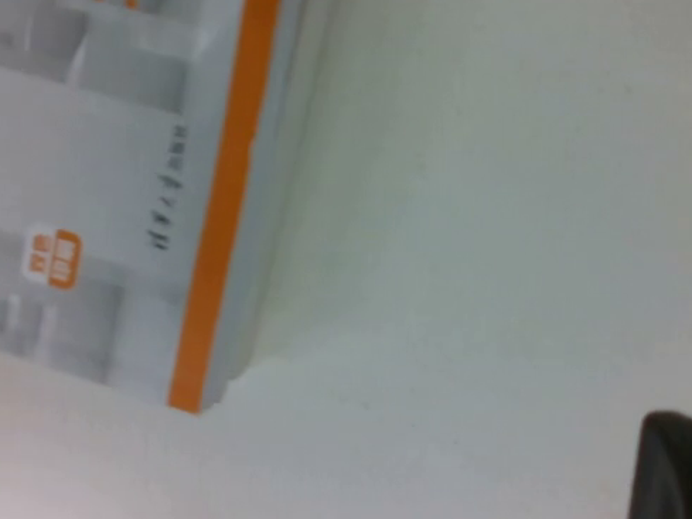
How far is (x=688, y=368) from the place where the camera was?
0.761 feet

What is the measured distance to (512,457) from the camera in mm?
243

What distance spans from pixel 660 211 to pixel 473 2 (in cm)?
7.7

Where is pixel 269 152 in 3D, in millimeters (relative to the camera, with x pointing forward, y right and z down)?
(229, -20, -29)

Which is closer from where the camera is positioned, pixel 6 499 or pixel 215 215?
pixel 215 215

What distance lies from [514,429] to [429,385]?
0.027 metres

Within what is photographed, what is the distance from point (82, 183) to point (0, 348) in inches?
2.07

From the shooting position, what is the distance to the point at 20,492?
0.905 feet

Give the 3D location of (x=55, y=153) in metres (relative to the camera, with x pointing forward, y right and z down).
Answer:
(0.229, -0.077, -0.028)

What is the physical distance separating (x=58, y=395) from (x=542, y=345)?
149 mm

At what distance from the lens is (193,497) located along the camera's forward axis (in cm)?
26.4

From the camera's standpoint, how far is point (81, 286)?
23.1 centimetres

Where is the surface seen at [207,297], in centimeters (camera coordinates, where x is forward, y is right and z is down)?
(22.4, -3.6, 1.0)

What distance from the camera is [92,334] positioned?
23.2cm

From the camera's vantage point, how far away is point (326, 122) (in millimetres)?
250

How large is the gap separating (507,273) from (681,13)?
0.083 metres

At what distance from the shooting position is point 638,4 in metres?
0.230

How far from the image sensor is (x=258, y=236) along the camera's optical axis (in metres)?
0.236

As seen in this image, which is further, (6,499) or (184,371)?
(6,499)

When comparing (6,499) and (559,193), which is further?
(6,499)

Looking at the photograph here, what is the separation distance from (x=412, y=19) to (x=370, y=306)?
0.083m
